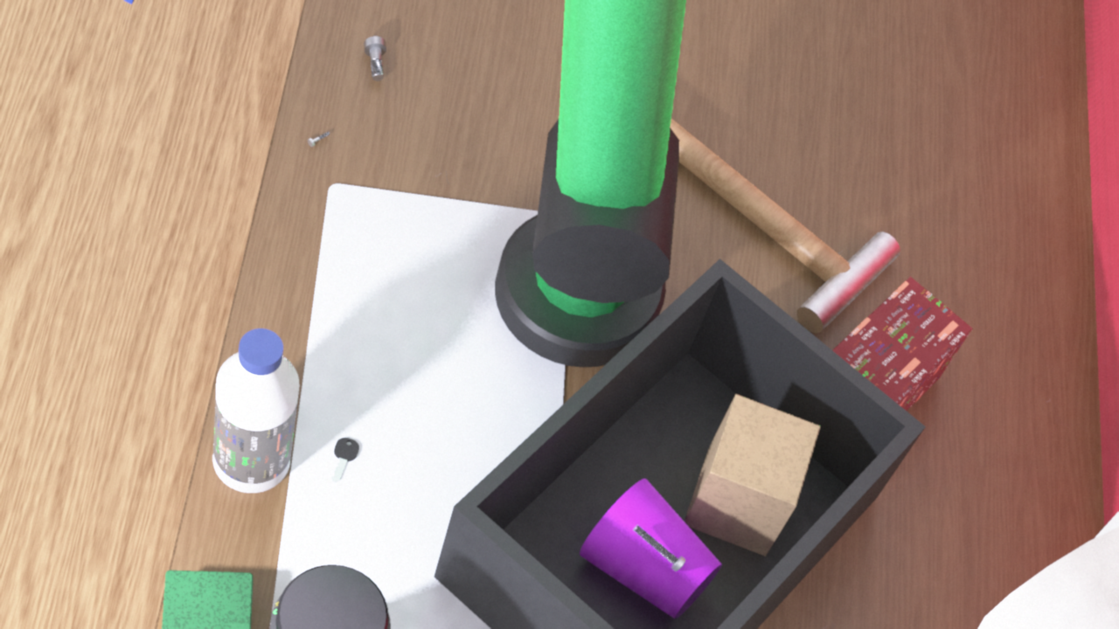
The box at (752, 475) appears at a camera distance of 4.8ft.
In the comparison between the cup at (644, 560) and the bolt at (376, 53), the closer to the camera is the cup.
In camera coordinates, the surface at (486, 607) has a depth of 4.8ft.
